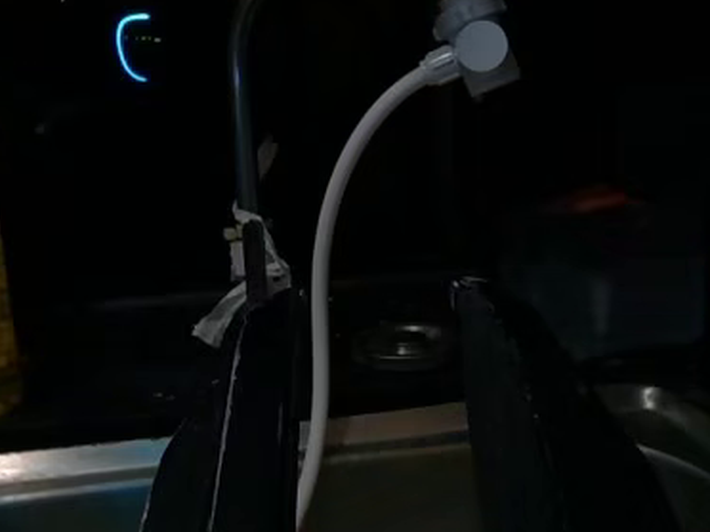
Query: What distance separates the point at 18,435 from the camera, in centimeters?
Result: The camera is 47.5 cm from the point at 18,435.
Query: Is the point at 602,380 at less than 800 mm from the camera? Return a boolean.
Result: true
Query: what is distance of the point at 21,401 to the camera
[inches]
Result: Looks like 19.9 in.
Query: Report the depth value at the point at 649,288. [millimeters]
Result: Maybe 520 mm.
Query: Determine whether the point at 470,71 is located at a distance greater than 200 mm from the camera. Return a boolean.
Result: true
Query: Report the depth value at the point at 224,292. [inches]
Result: It's 21.5 in away.
